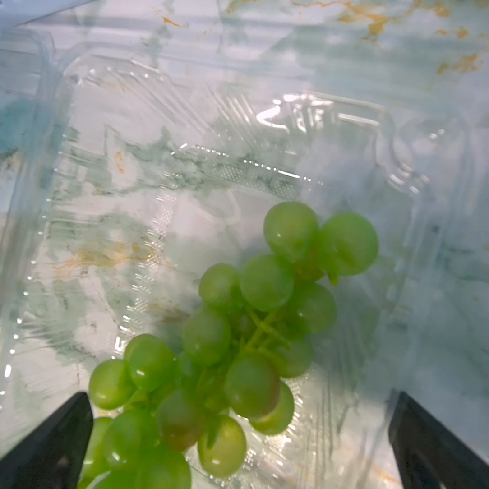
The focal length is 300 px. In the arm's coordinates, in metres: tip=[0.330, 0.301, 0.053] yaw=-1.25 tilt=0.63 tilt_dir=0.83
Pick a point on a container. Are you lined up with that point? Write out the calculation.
Container: at (122, 160)
Going straight down, the gripper lands at: (232, 408)
Error right in the picture ≈ -0.078 m
Error up in the picture ≈ 0.094 m
Picture right, in the arm's axes = (cos(yaw), sin(yaw)) = (cos(-1.25), sin(-1.25)) = (0.315, -0.949)
Picture up, in the arm's axes = (-sin(yaw), cos(yaw)) = (0.949, 0.315)
Move = error right · picture right + error up · picture up = -0.078 · (0.315, -0.949) + 0.094 · (0.949, 0.315) = (0.065, 0.104) m
Target = tip + move = (0.330, 0.301) + (0.065, 0.104) = (0.395, 0.405) m
Distance to move = √(0.065² + 0.104²) = 0.123 m
Lined up (within 0.02 m)? 0.123 ≥ 0.02, so no
